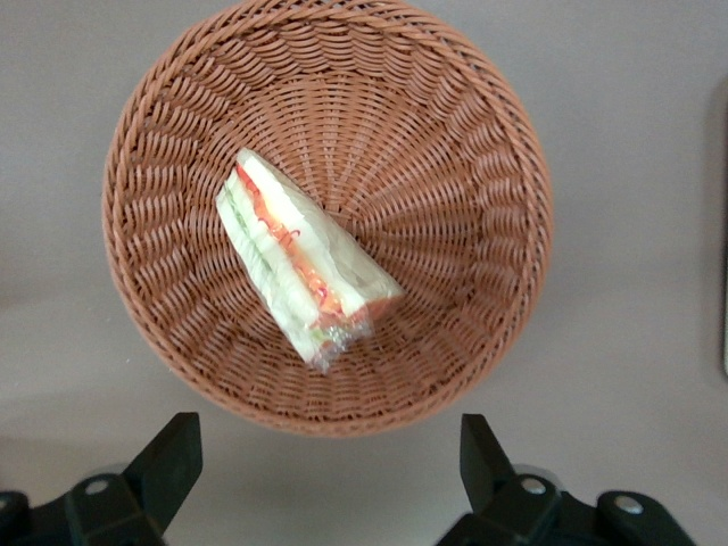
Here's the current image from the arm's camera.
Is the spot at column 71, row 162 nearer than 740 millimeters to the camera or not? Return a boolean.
true

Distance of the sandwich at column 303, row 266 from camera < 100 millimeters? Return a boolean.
false

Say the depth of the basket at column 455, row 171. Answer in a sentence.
I'd say 312 millimeters.

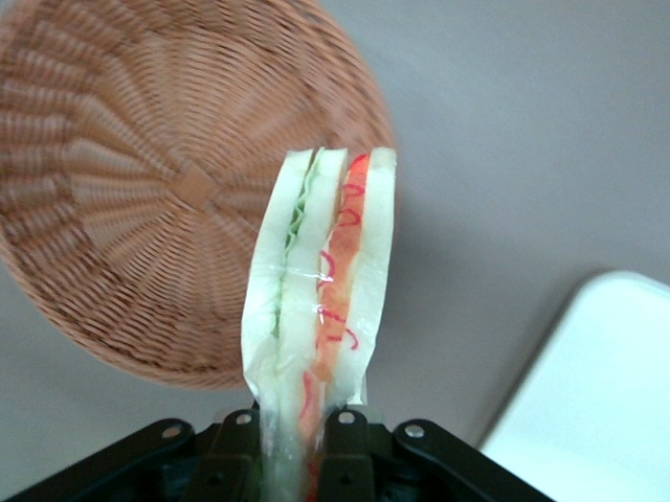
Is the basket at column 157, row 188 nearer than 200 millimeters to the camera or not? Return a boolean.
false

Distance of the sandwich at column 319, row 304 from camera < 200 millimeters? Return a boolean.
true

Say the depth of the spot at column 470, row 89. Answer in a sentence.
I'd say 282 millimeters.

